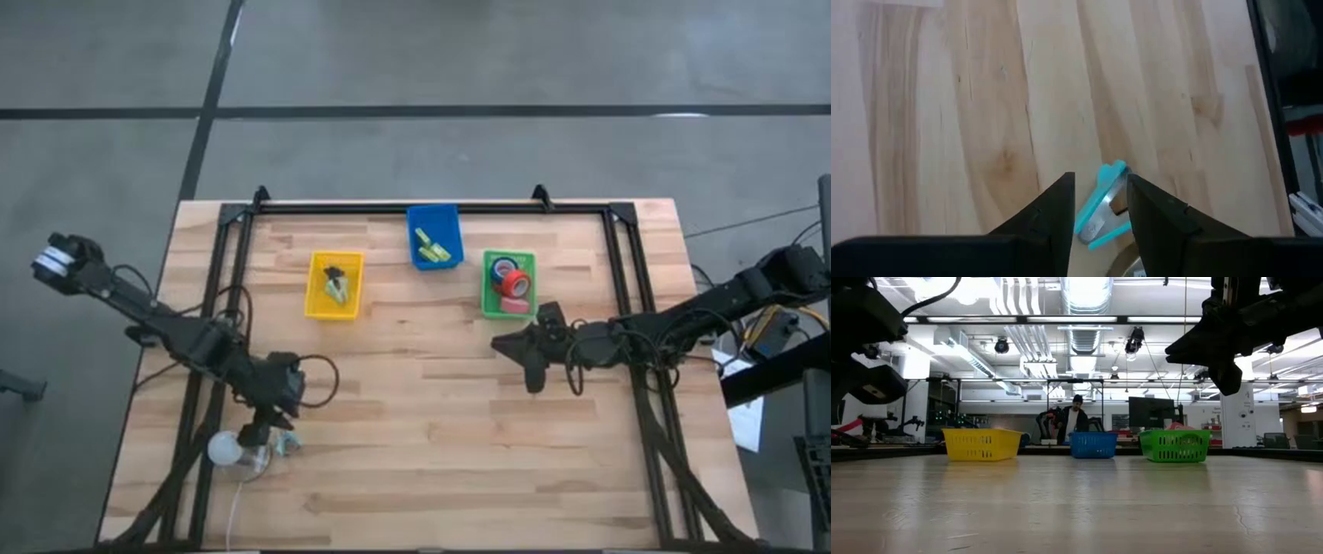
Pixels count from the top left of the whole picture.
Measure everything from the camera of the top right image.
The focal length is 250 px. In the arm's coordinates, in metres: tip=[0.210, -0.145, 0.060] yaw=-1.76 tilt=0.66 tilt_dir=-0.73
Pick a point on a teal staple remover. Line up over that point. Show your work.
Teal staple remover: at (1102, 209)
Spot straight below the gripper: (1062, 186)
Offset right in the picture ≈ 0.024 m
Offset up in the picture ≈ -0.015 m
Picture right, in the arm's axes = (cos(yaw), sin(yaw)) = (cos(-1.76), sin(-1.76)) = (-0.188, -0.982)
Picture up, in the arm's axes = (-sin(yaw), cos(yaw)) = (0.982, -0.188)
Move = offset right × picture right + offset up × picture up = 0.024 × (-0.188, -0.982) + (-0.015) × (0.982, -0.188) = (-0.019, -0.021) m
New position = tip + move = (0.210, -0.145) + (-0.019, -0.021) = (0.191, -0.166) m
Distance to move = √((-0.019)² + (-0.021)²) = 0.028 m
Lined up to begin with (within 0.02 m)? 0.028 ≥ 0.02, so no
